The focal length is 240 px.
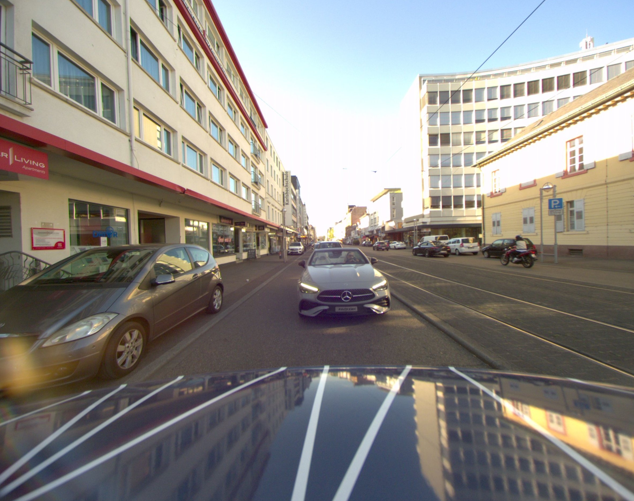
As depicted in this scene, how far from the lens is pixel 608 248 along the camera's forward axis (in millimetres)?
13269

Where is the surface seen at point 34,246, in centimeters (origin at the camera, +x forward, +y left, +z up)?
(578, 635, 10)

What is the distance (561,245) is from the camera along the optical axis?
16003mm

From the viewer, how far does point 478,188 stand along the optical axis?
35535mm

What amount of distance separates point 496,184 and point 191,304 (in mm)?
27371

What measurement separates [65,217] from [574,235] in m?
24.8

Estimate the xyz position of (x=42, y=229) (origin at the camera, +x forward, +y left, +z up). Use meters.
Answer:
(5.94, 6.36, 0.50)

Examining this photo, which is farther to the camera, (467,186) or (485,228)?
(467,186)

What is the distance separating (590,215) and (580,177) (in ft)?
8.20

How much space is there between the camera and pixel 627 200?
1228 cm

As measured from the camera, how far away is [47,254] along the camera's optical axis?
6052 mm

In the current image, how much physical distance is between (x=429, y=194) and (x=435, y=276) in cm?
3061

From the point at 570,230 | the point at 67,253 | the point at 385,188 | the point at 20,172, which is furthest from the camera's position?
the point at 385,188

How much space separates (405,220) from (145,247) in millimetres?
43413

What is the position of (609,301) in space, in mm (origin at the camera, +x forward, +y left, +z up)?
(5502, -6969, -1204)

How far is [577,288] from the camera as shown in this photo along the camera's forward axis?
697cm

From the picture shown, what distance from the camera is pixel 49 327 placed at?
8.83 ft

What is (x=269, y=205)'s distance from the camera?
31.6 metres

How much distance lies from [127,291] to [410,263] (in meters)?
14.6

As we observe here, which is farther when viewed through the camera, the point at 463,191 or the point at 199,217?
the point at 463,191

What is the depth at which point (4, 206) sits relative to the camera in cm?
545

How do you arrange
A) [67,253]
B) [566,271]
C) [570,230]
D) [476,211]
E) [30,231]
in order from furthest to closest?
[476,211], [570,230], [566,271], [67,253], [30,231]

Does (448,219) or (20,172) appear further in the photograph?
(448,219)
